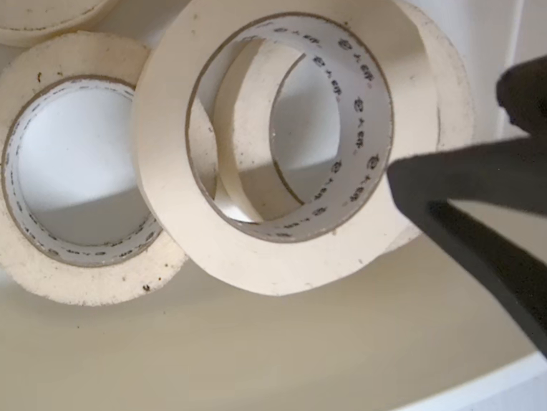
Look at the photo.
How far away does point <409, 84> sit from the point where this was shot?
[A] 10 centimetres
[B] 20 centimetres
[B]
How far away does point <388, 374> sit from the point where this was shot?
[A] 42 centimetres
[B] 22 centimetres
[B]
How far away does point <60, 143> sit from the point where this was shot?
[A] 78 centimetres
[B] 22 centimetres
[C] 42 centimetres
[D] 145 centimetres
[B]
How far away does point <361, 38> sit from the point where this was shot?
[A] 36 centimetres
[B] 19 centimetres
[B]
